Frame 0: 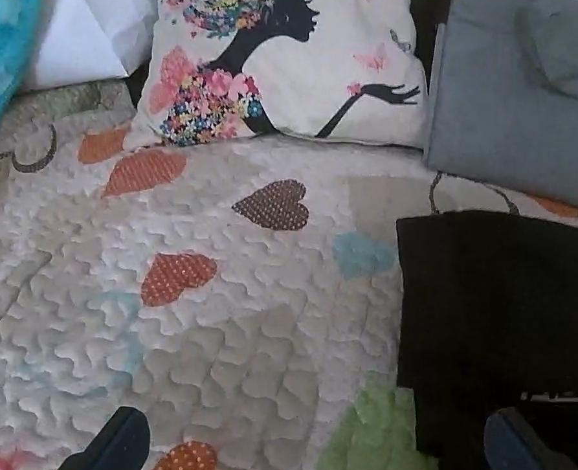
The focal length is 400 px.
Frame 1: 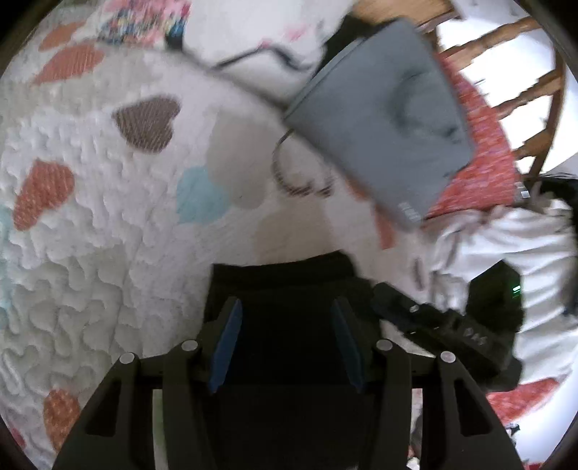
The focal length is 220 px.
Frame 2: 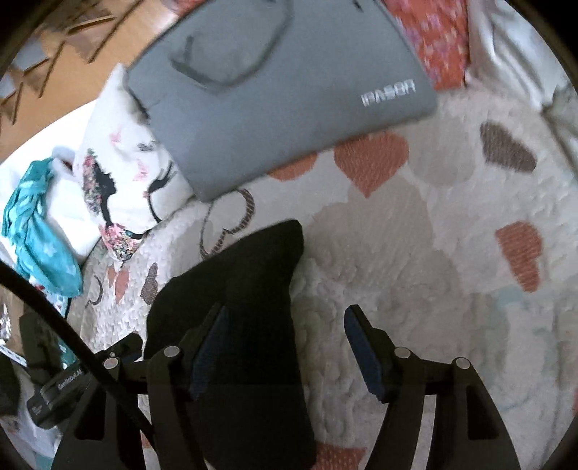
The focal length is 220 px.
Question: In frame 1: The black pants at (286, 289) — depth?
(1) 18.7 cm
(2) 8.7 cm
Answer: (1)

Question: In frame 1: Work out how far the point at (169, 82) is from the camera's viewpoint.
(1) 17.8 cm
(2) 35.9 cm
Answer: (1)

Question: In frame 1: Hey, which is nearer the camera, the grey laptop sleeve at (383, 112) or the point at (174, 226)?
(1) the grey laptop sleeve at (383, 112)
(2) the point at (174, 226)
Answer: (2)

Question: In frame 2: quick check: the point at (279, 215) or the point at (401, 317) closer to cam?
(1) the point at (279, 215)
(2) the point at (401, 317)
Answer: (2)

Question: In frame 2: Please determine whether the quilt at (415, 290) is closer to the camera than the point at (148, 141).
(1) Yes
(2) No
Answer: (1)

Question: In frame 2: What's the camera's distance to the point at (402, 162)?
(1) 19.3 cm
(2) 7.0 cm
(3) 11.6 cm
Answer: (1)

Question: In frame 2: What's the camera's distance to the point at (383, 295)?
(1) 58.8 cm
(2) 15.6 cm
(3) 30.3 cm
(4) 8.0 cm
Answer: (2)

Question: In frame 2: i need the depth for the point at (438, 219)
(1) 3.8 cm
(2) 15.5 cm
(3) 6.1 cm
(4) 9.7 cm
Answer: (2)

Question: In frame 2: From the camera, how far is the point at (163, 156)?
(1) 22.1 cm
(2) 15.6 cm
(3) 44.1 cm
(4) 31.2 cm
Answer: (4)

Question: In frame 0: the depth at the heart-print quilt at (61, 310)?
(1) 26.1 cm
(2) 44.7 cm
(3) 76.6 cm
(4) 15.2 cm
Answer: (1)

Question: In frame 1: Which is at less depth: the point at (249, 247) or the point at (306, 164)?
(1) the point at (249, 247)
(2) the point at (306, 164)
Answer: (1)

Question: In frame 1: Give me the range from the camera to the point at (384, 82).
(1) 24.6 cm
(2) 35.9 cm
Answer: (1)

